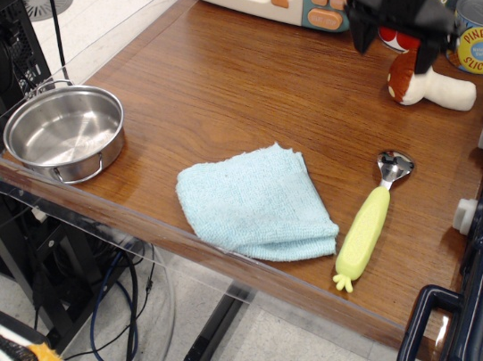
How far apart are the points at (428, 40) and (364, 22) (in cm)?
5.5
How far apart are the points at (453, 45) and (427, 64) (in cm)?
2.9
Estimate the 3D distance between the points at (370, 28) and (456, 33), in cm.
8.2
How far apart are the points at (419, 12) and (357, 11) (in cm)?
5.3
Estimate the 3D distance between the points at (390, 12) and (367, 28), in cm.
3.9
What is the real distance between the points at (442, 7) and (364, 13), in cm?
6.3
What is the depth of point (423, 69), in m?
0.463
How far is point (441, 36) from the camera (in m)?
0.430
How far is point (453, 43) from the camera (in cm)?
43.4
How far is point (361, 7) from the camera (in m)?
0.451
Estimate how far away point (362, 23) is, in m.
0.453
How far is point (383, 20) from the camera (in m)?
0.452
